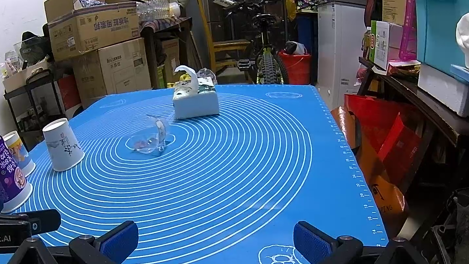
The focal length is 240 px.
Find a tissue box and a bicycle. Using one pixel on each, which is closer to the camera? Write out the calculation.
Tissue box: pixel (188, 105), depth ≈ 47.6 cm
Bicycle: pixel (266, 68), depth ≈ 85.0 cm
Compare the depths: 47.6 < 85.0
Answer: tissue box
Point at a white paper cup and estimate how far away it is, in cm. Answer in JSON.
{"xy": [65, 150], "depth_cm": 36.2}
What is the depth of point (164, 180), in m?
0.323
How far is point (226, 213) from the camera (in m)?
0.260
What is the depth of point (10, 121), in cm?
105.1
